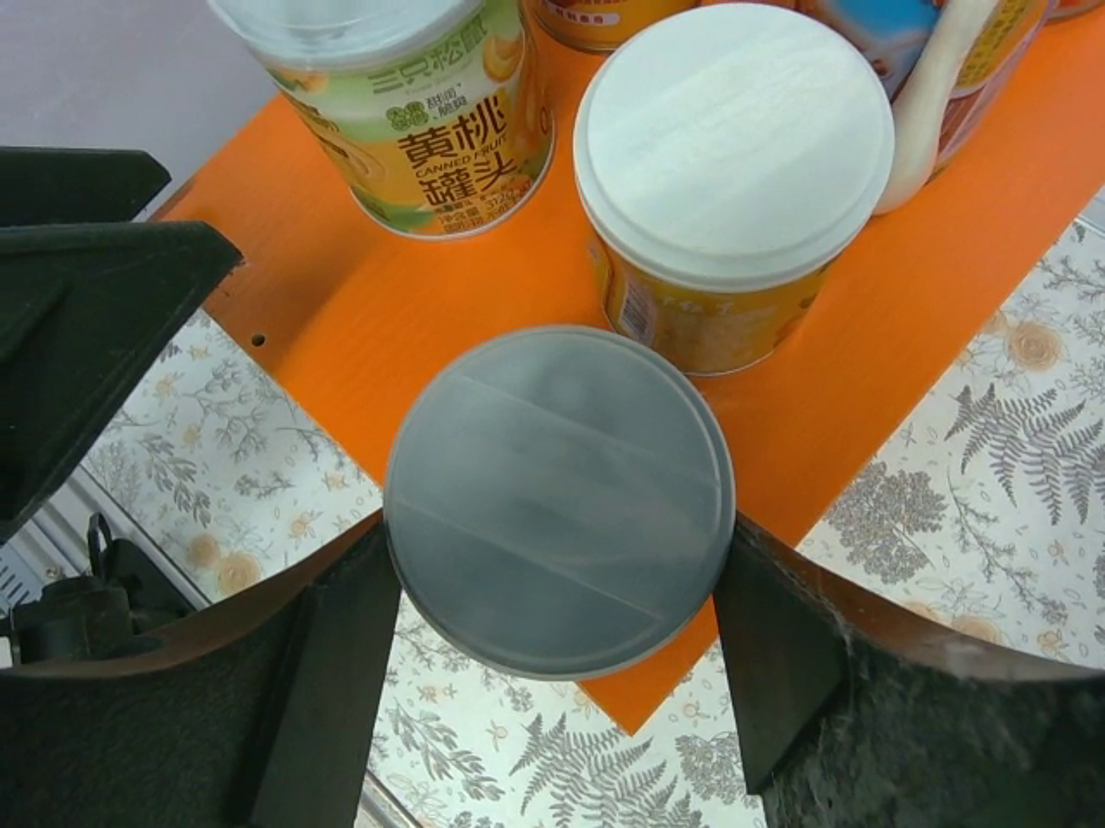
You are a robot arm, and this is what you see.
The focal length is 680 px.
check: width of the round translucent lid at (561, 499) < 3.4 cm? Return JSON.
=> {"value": false}
